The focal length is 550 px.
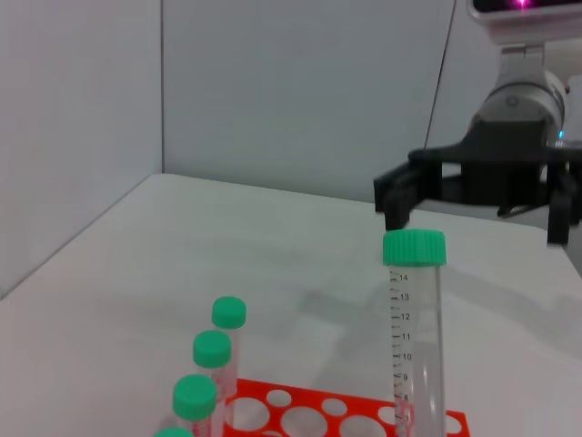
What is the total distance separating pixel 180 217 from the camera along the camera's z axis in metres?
0.704

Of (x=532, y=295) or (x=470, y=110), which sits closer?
(x=532, y=295)

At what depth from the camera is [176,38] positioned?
790 mm

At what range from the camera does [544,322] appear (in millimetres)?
578

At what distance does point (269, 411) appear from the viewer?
34.8 centimetres

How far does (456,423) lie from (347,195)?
521 millimetres

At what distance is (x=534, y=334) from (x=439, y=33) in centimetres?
41.1

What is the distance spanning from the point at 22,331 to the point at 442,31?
0.616m

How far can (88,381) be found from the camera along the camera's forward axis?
428 millimetres

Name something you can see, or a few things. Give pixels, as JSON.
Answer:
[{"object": "held test tube", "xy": [415, 337]}]

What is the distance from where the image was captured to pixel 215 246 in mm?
645

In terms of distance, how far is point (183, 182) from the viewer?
80.9 cm

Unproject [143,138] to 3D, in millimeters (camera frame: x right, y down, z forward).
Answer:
(-198, -115, 778)

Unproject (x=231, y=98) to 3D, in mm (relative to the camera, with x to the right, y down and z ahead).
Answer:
(-78, -179, 813)

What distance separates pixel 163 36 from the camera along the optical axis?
79.0 cm

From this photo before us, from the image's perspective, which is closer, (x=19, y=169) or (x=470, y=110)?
(x=19, y=169)

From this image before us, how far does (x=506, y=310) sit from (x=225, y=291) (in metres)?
0.297

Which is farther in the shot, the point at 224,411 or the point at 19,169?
the point at 19,169
